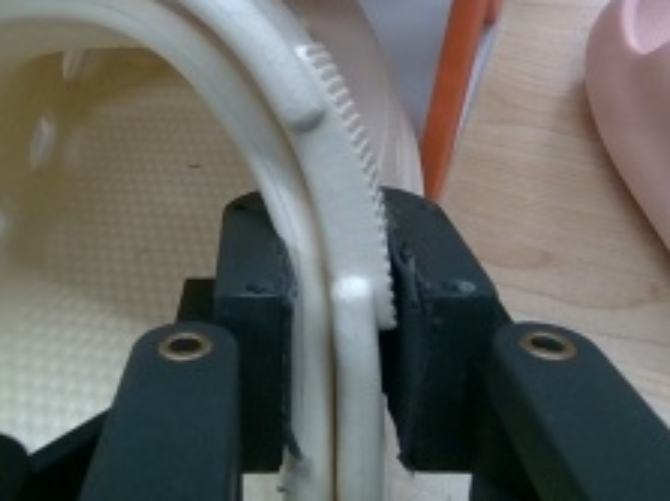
How far is it from the surface at <229, 403> over to the surface at <347, 412>?
A: 10.6 centimeters B: 2.7 centimeters C: 5.3 centimeters D: 21.0 centimeters
B
Depth estimate for the surface at <437, 145>, please.
A: 19.6 centimeters B: 29.9 centimeters
A
Is the surface at <229, 403> further away from the camera than the surface at <4, 406>?
A: No B: Yes
A
Q: distance between the surface at <437, 145> and the surface at <416, 487>?
A: 9.9 centimeters B: 17.4 centimeters
A
The surface at <416, 487> farther than the surface at <347, 412> by?
A: 10.9 centimeters B: 5.4 centimeters
A
